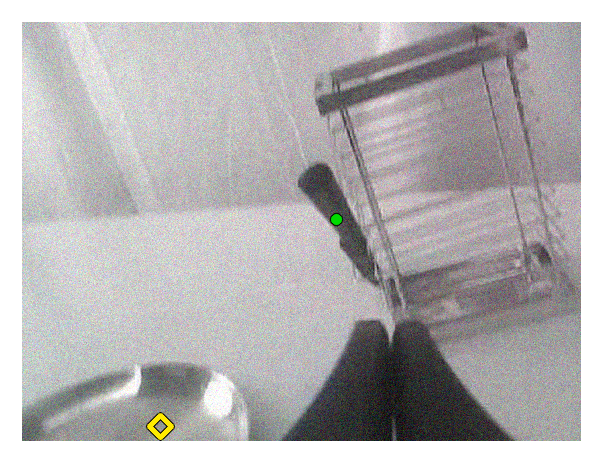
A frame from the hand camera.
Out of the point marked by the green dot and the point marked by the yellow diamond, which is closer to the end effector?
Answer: The point marked by the green dot
